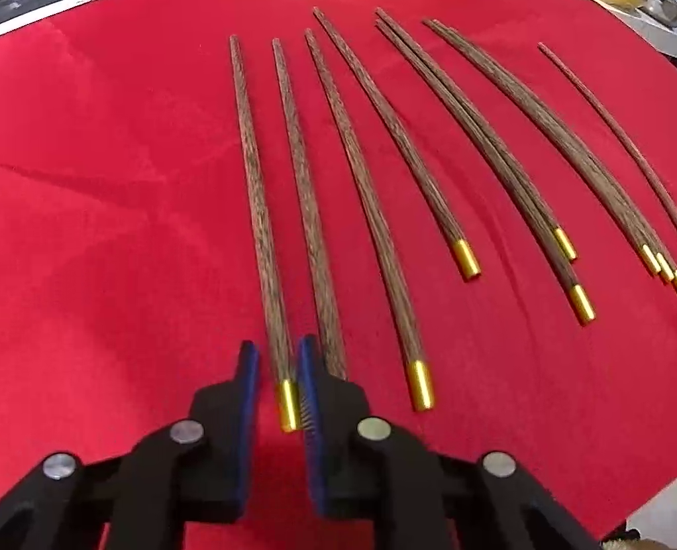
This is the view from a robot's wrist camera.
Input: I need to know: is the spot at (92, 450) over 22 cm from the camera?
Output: no
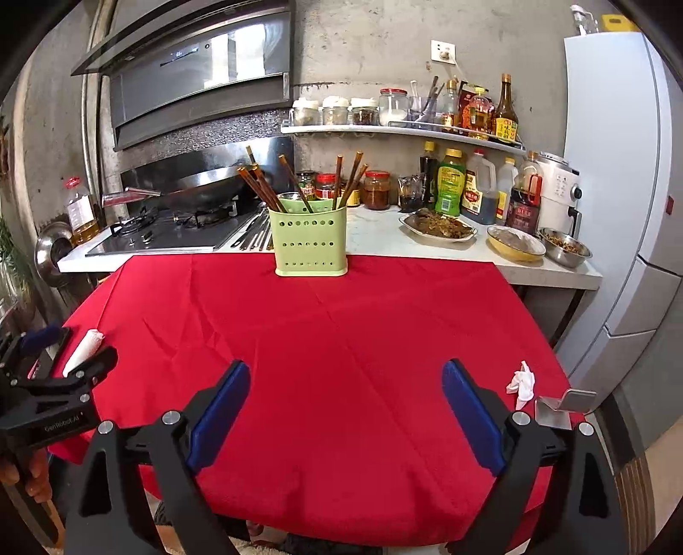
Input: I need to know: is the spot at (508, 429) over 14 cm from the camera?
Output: no
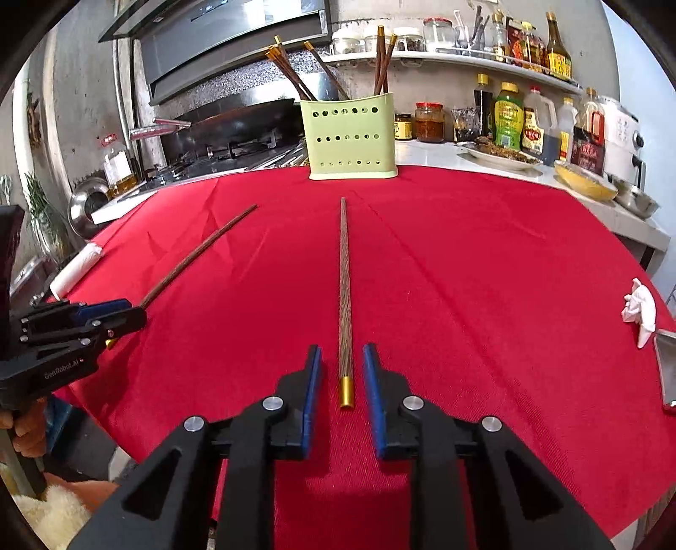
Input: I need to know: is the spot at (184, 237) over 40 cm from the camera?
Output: no
